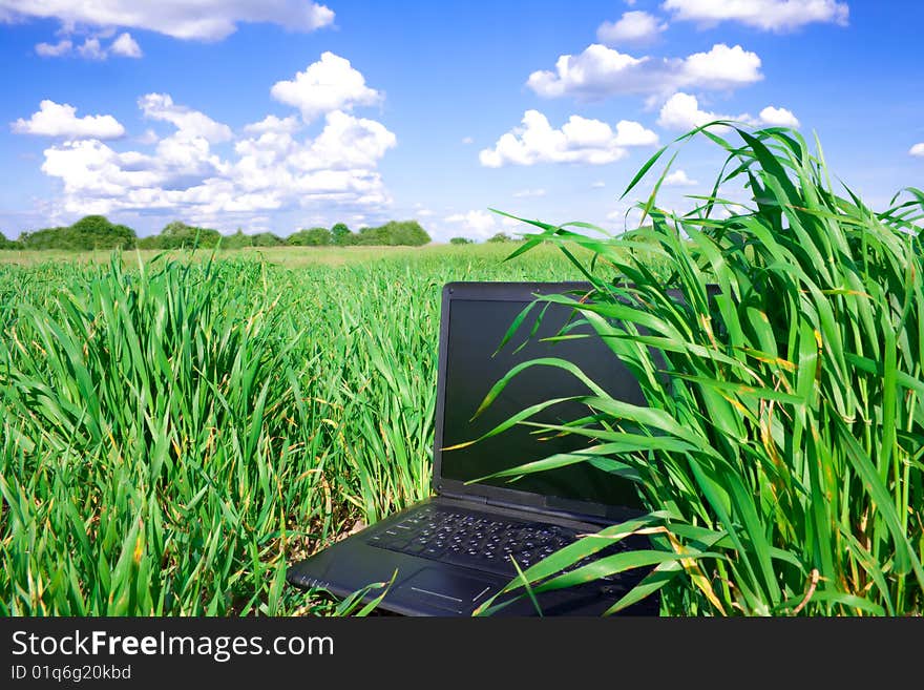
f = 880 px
width (the laptop screen at (524, 393)) = 28 centimeters
Distance (the laptop keyboard at (477, 539), the laptop screen at (524, 393)) = 18 centimeters
the laptop keyboard at (477, 539) tip-to-tip length = 27 centimeters
range to the laptop keyboard at (477, 539) = 93 centimeters
